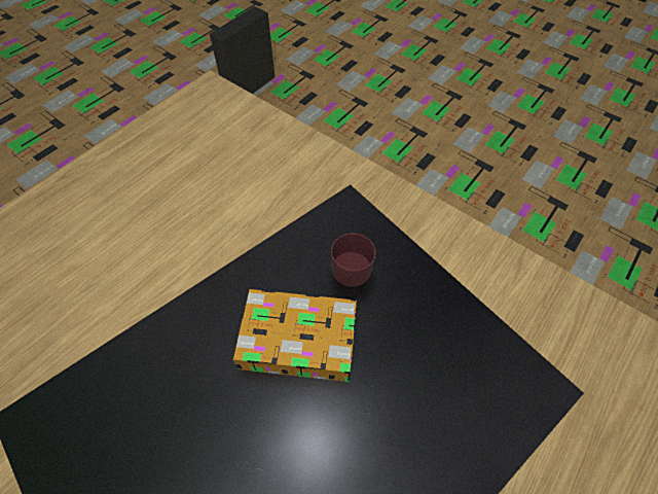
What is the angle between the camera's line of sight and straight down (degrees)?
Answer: 33
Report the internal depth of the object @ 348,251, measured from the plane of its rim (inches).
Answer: 2
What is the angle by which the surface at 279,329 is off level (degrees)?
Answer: 0
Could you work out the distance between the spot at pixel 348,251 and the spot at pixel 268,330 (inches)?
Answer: 7
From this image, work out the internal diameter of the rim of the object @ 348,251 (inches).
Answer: 2
